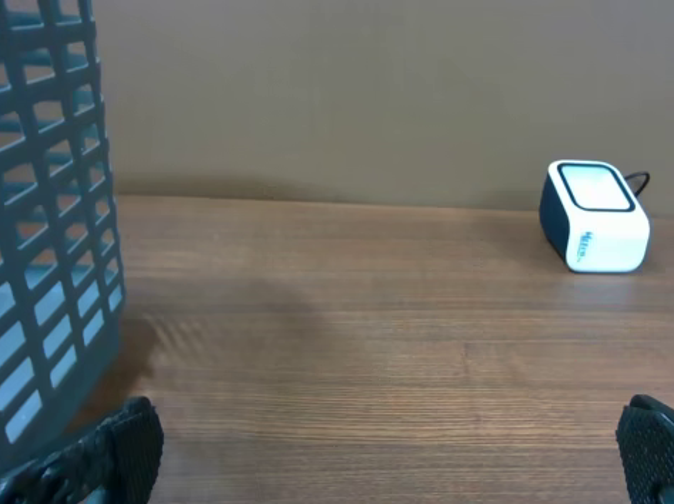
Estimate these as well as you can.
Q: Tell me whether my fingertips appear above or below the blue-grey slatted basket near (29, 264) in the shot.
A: In the shot, the fingertips are below the blue-grey slatted basket near (29, 264).
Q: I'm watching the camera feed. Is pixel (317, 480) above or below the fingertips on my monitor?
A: Pixel (317, 480) appears below the fingertips in the picture.
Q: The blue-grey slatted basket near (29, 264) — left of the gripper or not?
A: yes
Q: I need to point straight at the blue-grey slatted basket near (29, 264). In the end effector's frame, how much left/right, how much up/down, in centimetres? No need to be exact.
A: It's 18 centimetres to the left and 3 centimetres down in the gripper's frame.
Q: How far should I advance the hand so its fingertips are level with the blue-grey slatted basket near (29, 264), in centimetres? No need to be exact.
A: About 13 centimetres, forward only.
